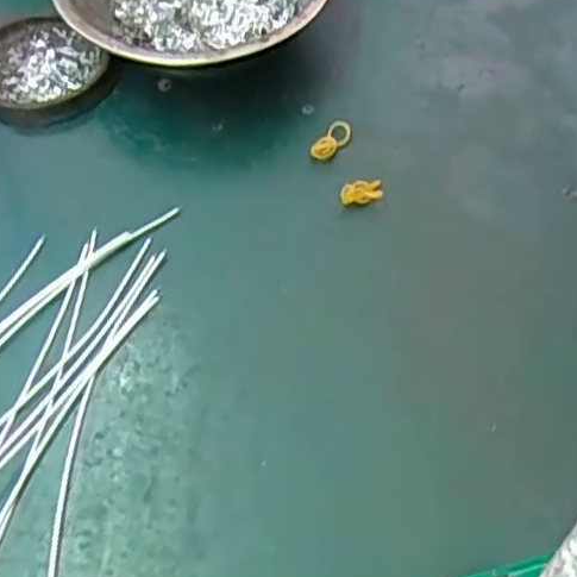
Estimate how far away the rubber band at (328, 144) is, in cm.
34.5
